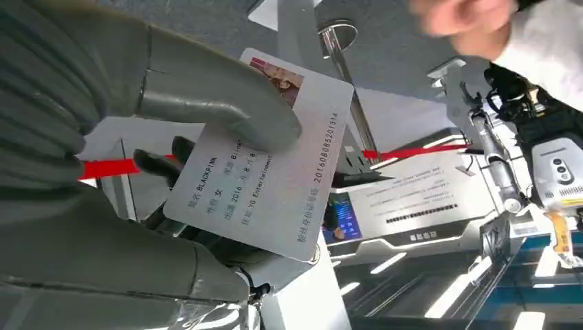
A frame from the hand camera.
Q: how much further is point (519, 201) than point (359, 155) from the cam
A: approx. 0.22 m
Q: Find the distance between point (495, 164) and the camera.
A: approx. 1.66 m
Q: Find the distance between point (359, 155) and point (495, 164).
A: approx. 0.90 m
